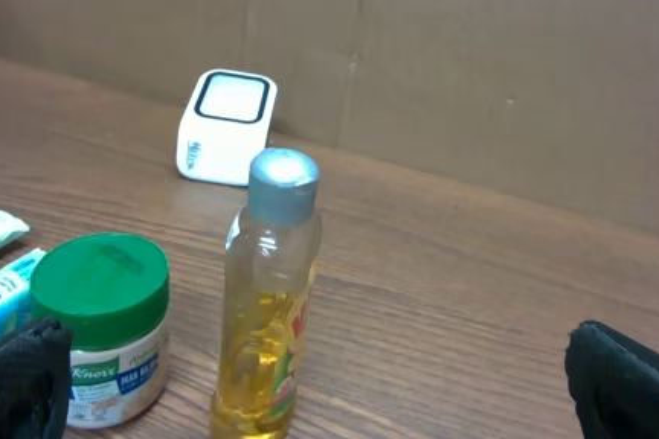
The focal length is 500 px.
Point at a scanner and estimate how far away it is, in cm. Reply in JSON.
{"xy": [228, 124], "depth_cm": 50.9}
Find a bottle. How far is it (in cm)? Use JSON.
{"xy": [272, 294], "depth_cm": 22.5}
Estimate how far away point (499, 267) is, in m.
0.463
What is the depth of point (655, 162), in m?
0.554
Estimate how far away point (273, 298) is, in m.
0.226
